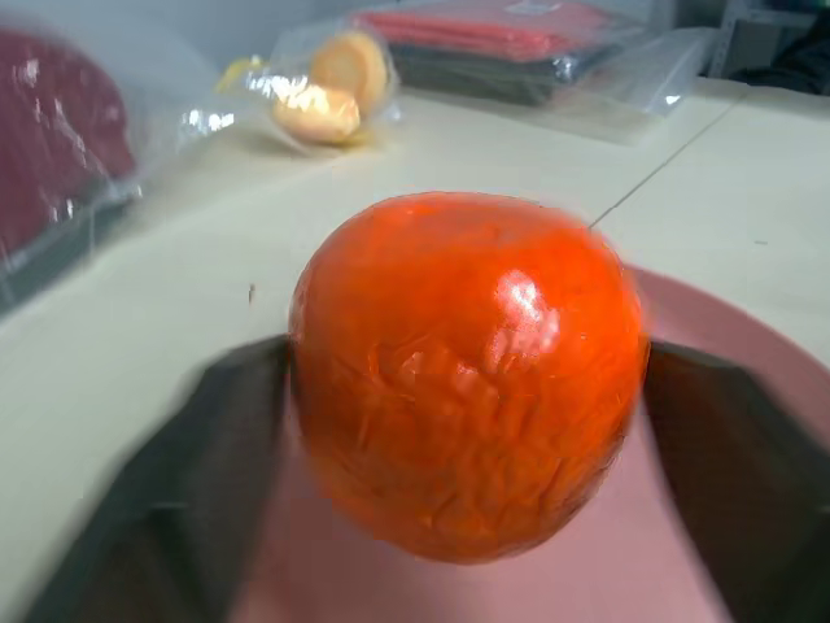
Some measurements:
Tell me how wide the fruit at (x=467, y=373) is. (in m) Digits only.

0.060

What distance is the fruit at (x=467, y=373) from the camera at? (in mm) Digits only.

74

